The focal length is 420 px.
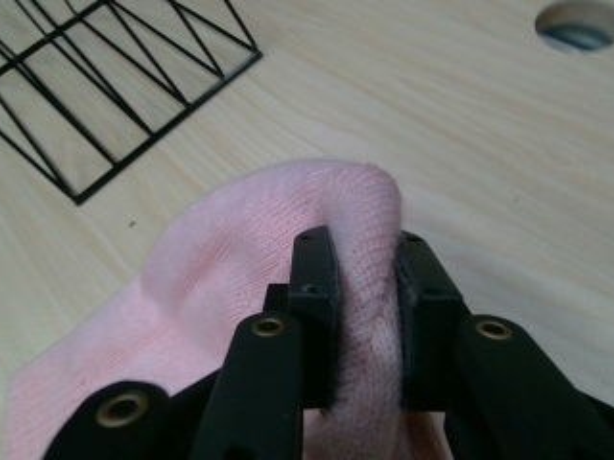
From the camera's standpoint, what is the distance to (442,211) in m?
0.206

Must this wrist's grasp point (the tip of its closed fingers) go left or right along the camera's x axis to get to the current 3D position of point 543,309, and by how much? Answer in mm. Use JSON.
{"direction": "right", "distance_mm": 90}

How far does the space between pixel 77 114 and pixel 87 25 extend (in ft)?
0.357

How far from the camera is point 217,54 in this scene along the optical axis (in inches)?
11.98

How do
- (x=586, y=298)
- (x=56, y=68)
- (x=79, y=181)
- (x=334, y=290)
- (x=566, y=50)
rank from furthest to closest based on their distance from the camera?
(x=56, y=68)
(x=79, y=181)
(x=566, y=50)
(x=586, y=298)
(x=334, y=290)

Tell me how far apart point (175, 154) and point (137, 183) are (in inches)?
1.18

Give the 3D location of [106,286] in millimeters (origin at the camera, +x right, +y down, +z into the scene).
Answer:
(-111, 31, 232)

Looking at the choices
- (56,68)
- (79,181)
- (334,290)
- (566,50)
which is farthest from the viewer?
(56,68)

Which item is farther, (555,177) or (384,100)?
(384,100)

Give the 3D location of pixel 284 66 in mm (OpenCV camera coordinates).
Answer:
(-15, -111, 282)

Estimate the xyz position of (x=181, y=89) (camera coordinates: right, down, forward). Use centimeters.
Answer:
(-8.9, -10.0, 29.5)

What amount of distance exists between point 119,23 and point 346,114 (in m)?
0.235

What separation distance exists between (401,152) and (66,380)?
0.203 metres

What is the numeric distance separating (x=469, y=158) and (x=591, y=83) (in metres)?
0.081

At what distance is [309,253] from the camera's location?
0.299ft

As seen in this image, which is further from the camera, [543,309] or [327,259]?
[543,309]

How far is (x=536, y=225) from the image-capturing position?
19.2 centimetres

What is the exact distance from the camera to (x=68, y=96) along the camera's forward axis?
1.059ft

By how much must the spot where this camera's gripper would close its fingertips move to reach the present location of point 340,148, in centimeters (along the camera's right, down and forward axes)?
(0.9, -5.3, 12.7)

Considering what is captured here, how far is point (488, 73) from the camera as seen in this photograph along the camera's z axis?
24.0 cm

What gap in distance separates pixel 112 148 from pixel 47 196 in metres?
0.053

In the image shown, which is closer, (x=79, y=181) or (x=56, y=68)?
(x=79, y=181)

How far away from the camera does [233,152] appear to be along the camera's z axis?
256mm

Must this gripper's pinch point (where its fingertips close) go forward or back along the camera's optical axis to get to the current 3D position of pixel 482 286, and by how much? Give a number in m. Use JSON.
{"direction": "forward", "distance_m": 0.073}

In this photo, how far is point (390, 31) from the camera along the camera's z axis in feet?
0.902

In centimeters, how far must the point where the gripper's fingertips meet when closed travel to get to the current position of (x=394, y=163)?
12.7

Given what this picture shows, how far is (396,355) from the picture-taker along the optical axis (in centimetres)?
8.1
